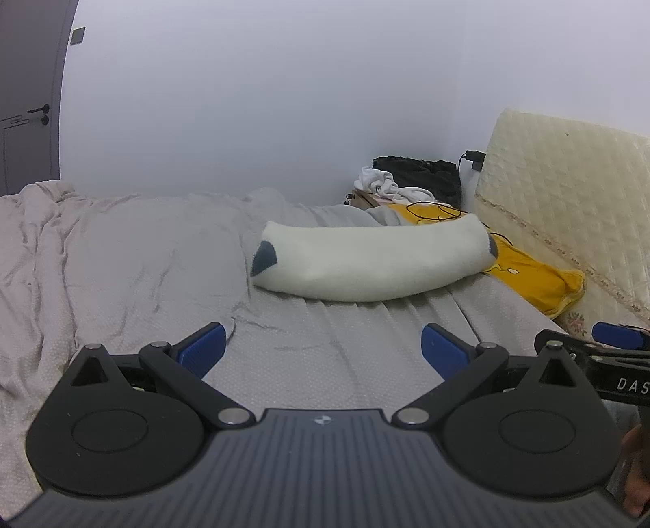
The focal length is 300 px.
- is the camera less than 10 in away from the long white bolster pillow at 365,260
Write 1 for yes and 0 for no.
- 0
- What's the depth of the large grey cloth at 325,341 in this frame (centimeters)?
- approx. 46.2 cm
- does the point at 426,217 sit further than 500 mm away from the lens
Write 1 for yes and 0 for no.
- 1
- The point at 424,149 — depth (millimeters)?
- approx. 1465 mm
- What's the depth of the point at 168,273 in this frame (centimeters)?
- approx. 53.4 cm
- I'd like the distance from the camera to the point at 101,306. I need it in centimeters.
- approx. 40.9 cm
